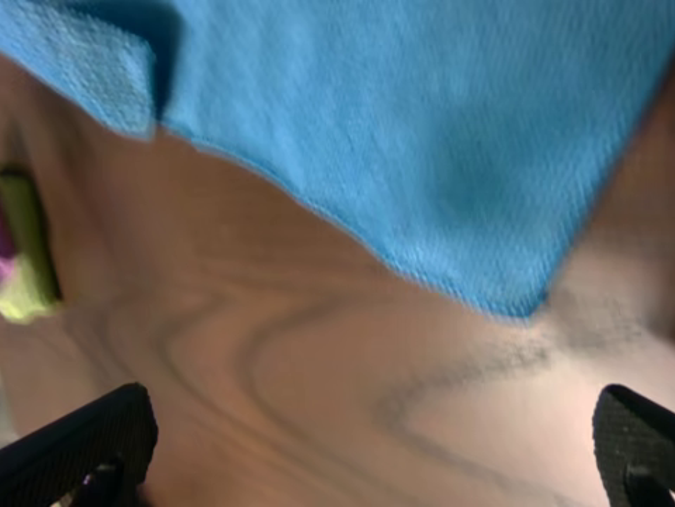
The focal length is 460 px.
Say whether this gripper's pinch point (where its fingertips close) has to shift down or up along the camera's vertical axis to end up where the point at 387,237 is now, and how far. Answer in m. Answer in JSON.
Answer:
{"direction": "up", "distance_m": 0.040}

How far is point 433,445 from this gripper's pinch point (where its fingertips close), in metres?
0.07

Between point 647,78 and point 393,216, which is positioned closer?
point 647,78

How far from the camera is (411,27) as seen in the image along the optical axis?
128 mm

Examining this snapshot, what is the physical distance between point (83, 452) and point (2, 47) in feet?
0.64

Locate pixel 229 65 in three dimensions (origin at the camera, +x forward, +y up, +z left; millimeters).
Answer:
(188, 77, 44)

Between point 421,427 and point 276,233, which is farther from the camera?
point 276,233

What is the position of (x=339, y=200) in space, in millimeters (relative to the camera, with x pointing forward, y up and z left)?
(159, 18, -1)

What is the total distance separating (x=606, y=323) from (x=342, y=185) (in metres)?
0.09

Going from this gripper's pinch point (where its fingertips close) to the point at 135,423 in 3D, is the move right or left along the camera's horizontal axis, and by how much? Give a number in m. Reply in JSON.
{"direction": "left", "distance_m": 0.046}

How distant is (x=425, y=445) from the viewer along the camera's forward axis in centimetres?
15.8

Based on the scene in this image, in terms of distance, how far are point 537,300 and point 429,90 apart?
0.07 meters

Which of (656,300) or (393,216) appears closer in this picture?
(656,300)

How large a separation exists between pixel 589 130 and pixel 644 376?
0.196 feet

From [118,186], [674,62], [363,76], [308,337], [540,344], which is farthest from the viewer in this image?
[118,186]

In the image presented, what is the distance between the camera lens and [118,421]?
0.09 m

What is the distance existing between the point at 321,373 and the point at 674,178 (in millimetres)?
142

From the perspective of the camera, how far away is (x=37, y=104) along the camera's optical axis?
0.38m

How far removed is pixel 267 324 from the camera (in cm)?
21.1

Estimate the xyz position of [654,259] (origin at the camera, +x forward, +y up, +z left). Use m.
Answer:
(0.098, -0.001, -0.071)

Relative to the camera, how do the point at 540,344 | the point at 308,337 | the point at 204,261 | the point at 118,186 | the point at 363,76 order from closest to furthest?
the point at 540,344, the point at 363,76, the point at 308,337, the point at 204,261, the point at 118,186

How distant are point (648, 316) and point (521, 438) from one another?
53 millimetres

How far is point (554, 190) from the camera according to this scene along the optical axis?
0.11m

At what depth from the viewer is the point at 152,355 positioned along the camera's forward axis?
0.32 m

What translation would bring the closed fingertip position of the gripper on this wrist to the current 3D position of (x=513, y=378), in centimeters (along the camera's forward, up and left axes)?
(3.4, -0.1, -4.5)

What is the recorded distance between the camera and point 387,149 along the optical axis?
142 mm

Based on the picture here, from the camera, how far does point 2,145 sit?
1.598 feet
